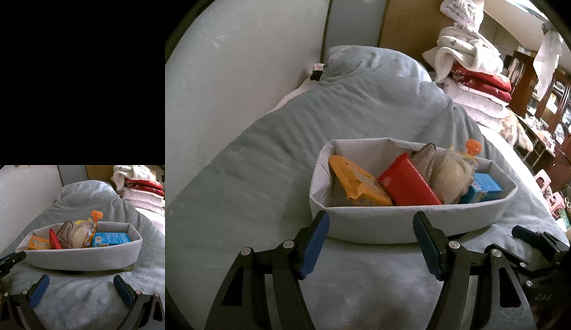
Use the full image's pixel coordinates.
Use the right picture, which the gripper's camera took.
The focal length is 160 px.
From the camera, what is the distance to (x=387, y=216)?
129mm

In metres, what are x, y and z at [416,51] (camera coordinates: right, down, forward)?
(0.346, -0.907, 0.874)

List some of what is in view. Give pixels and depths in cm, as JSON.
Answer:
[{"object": "grey fabric basket", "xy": [368, 224], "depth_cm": 13.1}, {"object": "bed", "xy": [241, 190], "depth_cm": 14.0}]

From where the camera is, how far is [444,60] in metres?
0.65

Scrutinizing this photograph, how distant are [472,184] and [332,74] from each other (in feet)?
2.19

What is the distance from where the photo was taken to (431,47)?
2.717 ft

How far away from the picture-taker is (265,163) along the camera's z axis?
18.1 centimetres

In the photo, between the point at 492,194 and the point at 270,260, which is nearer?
the point at 270,260

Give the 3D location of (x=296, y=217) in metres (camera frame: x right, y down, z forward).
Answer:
(-0.087, 0.053, 0.163)

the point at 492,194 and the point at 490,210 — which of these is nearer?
the point at 490,210

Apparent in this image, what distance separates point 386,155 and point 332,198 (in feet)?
0.33

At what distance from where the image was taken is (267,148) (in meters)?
0.20

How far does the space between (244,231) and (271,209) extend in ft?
0.15

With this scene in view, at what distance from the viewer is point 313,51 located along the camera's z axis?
806 millimetres

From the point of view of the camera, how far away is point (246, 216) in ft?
0.41

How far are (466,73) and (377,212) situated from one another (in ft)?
3.12

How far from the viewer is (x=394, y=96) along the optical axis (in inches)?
14.65

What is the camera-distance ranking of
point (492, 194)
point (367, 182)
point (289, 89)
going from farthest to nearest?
point (289, 89), point (492, 194), point (367, 182)
